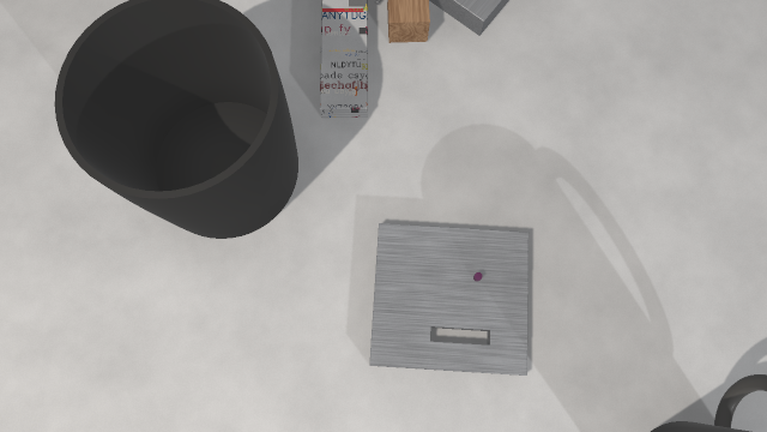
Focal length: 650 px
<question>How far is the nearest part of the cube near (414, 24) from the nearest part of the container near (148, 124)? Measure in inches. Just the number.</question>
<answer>4.1</answer>
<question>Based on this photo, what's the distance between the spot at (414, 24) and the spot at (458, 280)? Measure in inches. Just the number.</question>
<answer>7.8</answer>
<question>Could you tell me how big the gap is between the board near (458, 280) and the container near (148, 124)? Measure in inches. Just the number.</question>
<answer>2.7</answer>
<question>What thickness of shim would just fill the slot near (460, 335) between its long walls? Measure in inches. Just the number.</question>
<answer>0.4</answer>
